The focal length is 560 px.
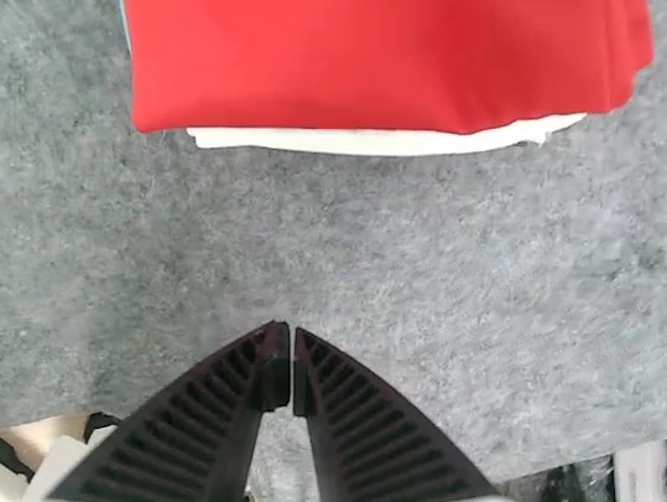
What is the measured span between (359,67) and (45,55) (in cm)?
13.0

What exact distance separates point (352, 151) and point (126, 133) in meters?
0.09

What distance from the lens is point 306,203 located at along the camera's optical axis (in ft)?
0.78

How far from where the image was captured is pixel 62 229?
22.9 centimetres

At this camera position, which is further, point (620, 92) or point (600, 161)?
point (600, 161)

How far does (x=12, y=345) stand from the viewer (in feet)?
0.79

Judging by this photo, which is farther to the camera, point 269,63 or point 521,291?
point 521,291

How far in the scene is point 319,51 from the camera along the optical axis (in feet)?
0.51

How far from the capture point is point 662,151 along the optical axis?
0.818 feet

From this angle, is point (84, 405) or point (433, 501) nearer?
point (433, 501)

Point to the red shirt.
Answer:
(378, 39)

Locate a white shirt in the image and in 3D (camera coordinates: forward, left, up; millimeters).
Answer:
[368,141], at (194, -12, 38)

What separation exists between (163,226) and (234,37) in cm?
10.3

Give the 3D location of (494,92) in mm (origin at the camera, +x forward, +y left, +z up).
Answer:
(158, -45, 45)

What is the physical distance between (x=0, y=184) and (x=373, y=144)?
0.488ft

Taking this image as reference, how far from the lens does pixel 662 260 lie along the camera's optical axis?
0.869 feet

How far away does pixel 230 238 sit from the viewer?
0.781 feet

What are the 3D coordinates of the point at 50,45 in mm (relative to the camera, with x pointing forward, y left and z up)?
(209, 107, 77)

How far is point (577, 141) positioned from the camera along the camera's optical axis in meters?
0.24
